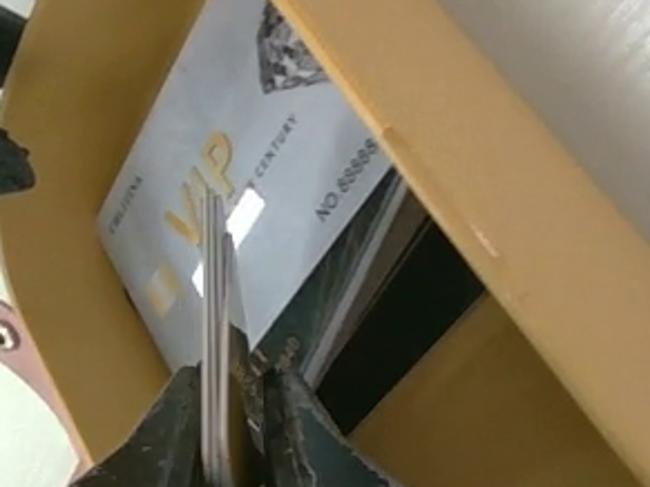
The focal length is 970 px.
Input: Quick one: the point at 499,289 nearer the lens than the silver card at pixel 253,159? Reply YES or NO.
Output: YES
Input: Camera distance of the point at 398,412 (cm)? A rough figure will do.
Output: 17cm
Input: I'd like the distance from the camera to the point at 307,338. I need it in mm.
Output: 172mm
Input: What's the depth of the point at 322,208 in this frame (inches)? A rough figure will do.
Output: 7in
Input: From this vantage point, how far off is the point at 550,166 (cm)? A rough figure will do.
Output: 14cm
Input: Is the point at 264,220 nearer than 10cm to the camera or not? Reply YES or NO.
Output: NO
